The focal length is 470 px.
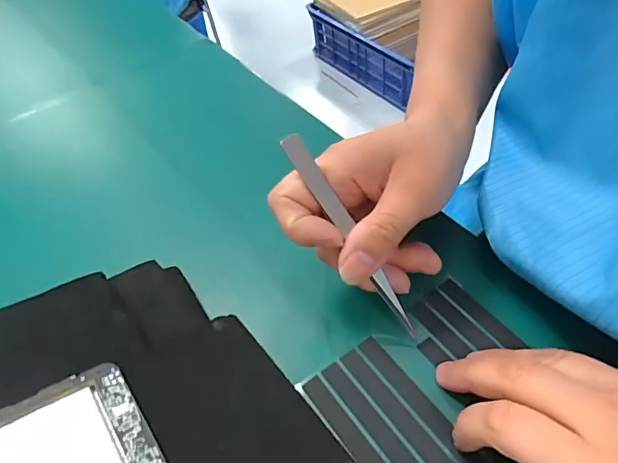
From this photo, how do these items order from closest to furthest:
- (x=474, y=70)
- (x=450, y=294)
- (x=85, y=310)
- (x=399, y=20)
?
(x=85, y=310) → (x=450, y=294) → (x=474, y=70) → (x=399, y=20)

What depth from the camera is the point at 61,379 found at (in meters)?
0.196

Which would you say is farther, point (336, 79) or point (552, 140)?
point (336, 79)

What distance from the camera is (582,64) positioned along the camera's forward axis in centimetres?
21.2

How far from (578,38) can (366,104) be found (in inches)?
55.72

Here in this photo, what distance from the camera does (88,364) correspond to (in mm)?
204

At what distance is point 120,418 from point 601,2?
0.261 metres

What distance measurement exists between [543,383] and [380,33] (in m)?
1.532

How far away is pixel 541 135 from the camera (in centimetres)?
24.4

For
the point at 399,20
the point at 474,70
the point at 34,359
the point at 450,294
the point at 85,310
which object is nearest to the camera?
the point at 34,359

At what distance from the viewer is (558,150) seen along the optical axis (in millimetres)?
235

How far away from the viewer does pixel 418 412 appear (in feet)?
0.741

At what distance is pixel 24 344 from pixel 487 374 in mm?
200

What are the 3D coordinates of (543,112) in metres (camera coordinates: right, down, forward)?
(0.124, -0.063, 0.240)

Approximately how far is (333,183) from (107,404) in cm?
13.6

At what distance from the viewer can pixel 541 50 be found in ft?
0.747

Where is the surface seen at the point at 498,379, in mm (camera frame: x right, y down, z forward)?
(81, 63, 194)

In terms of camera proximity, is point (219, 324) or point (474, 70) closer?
point (219, 324)

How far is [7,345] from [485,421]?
0.201 meters

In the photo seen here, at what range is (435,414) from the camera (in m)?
0.224

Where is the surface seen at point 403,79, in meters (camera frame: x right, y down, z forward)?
(0.289, -0.464, 1.409)

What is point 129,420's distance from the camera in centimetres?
18.7

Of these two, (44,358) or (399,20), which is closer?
(44,358)
